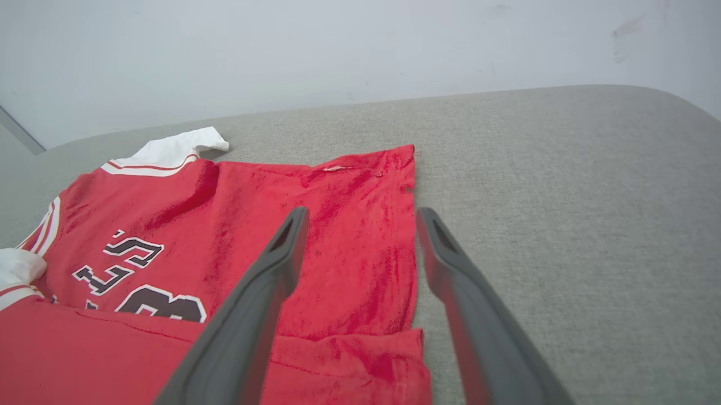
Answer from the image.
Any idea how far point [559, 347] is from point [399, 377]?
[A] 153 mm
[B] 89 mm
B
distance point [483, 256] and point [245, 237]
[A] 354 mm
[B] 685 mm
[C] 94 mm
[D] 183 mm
D
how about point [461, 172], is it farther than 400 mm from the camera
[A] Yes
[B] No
B
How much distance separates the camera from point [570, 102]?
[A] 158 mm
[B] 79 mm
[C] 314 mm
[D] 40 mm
C
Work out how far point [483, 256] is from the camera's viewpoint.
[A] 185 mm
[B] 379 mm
A
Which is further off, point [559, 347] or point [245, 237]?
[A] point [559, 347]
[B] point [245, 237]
B
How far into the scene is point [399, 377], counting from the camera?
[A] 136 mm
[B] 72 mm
A
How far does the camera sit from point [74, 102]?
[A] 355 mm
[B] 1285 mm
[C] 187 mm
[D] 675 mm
D
